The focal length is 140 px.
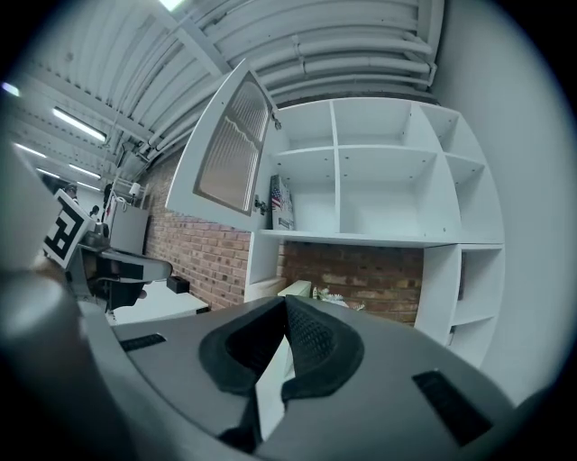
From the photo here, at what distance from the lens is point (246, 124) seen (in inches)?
15.13

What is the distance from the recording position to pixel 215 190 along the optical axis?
0.312 meters

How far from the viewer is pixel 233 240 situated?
0.878m

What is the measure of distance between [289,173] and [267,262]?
0.424 meters

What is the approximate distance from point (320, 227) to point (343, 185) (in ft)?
0.806

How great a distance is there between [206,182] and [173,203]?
0.307 feet

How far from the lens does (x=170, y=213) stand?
49.74 inches

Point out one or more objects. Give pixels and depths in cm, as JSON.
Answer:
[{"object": "door", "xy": [225, 149], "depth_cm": 32.3}]

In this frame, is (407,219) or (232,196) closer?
(232,196)

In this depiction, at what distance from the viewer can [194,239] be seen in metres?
1.029

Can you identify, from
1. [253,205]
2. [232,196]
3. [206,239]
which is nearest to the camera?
[232,196]

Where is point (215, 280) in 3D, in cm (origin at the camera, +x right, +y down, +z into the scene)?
(-52.3, 37.5, 87.7)

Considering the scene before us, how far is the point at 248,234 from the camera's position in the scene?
84.5cm

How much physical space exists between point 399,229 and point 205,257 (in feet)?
4.076

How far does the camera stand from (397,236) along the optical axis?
325 mm

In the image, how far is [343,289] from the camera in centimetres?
60.9

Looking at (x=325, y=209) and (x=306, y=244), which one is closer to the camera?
(x=325, y=209)

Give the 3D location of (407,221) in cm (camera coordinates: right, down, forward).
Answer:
(54.9, -2.9, 50.7)
